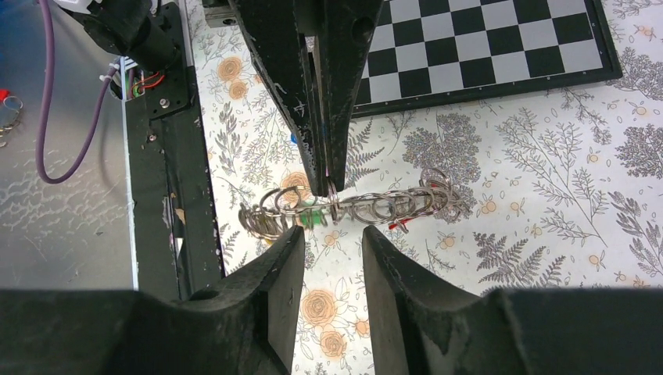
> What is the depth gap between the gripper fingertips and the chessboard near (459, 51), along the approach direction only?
In the pointing direction, the distance still to close between the jaws and the chessboard near (459, 51) is 0.30 m.
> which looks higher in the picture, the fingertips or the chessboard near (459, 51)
In the picture, the chessboard near (459, 51) appears higher than the fingertips.
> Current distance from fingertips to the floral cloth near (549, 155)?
The straight-line distance between the gripper tips and the floral cloth near (549, 155) is 0.33 m.
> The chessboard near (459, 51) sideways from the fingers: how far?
The left/right displacement of the chessboard near (459, 51) relative to the tool tip is 0.15 m right.
